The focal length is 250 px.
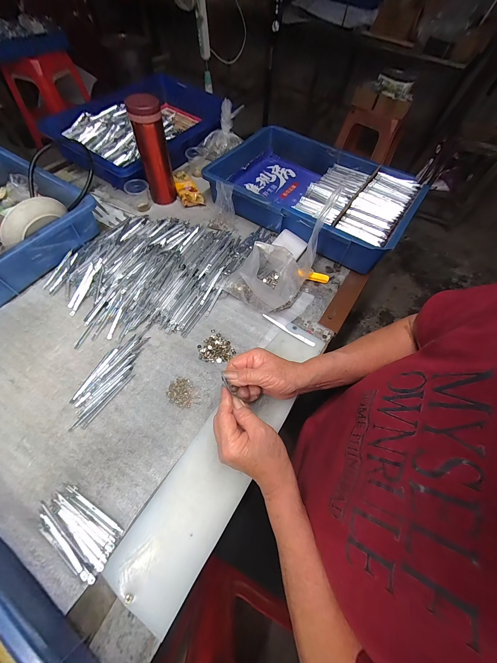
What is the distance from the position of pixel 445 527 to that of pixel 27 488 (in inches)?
17.06

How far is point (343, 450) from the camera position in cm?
26.6

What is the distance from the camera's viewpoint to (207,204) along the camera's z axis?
0.59m

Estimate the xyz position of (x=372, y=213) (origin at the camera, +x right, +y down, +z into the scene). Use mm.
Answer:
(247, -236, 493)

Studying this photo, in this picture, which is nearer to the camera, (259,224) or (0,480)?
(0,480)

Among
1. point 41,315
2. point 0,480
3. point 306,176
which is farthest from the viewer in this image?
point 306,176

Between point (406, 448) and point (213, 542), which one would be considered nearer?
point (406, 448)

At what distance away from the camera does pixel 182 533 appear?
0.29 metres

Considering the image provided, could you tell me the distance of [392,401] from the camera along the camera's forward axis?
23.8 centimetres

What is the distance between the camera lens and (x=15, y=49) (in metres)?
1.18

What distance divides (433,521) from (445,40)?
5.660 feet

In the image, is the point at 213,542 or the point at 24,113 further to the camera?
the point at 24,113

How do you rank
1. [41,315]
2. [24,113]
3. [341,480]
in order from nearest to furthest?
[341,480] < [41,315] < [24,113]

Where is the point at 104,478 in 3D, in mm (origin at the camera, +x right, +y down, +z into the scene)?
(-184, 189, 318)

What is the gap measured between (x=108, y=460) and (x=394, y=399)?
1.166 feet

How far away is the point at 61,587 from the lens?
26.2cm

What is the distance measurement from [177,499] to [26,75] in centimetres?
202.5

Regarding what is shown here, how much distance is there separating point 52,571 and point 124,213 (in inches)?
23.73

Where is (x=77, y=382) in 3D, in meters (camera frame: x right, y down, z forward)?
(-0.261, 0.077, 0.377)

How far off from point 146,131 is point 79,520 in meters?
0.61

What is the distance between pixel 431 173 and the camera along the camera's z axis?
1.39m

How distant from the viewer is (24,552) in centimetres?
27.0

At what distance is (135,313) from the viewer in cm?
42.6
